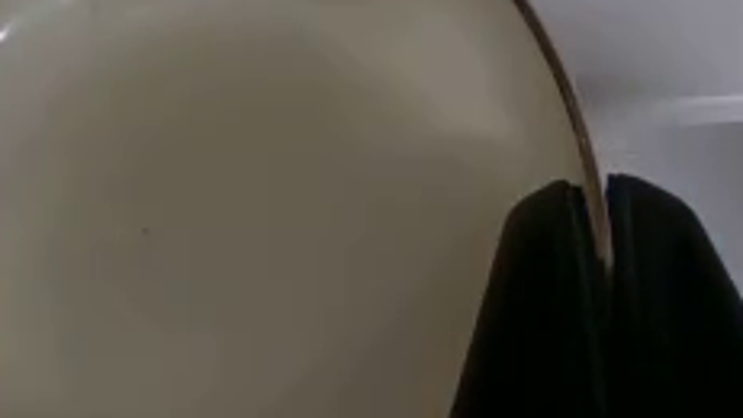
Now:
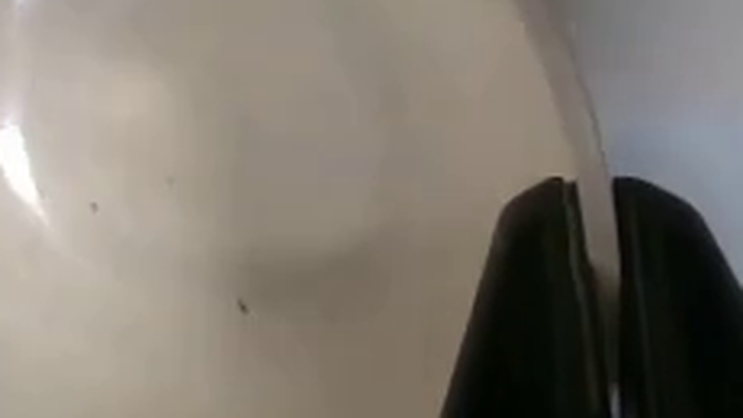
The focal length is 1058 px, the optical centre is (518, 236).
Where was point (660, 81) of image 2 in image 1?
hidden
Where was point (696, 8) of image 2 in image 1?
hidden
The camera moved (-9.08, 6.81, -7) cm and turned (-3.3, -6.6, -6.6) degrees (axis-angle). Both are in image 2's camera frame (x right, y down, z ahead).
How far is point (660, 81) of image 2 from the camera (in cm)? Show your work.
In image 1: hidden, so can't triangulate
Estimated depth ≈ 61.7 cm
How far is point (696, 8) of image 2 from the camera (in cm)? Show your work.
In image 1: hidden, so can't triangulate
Estimated depth ≈ 61.0 cm
